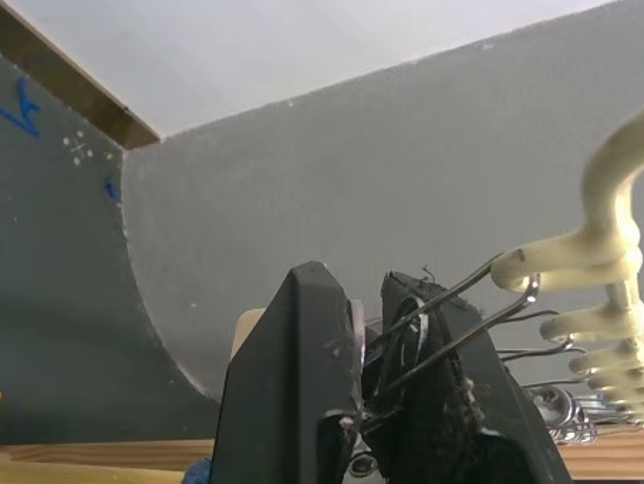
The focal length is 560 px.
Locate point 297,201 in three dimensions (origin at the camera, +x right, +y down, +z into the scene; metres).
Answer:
(-0.037, -0.061, 0.868)

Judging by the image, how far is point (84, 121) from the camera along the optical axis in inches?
41.07

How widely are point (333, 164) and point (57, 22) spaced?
44.4 centimetres

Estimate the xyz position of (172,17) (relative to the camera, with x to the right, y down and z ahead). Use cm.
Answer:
(-20.7, -31.0, 78.0)

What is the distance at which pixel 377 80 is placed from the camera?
80.2cm

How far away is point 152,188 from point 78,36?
0.284 metres

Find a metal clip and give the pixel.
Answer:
(459, 288)

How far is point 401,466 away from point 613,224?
0.050 metres

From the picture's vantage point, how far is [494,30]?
733mm

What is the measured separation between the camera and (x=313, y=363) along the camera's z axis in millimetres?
67

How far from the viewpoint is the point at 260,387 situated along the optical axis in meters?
0.069

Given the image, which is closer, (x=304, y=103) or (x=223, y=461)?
(x=223, y=461)

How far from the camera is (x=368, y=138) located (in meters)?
0.810

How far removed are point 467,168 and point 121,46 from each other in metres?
0.534

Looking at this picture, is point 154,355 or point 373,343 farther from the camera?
point 154,355

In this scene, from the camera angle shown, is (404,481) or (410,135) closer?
(404,481)

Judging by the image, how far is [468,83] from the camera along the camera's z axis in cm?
73.7

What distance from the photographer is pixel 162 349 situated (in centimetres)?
105.6
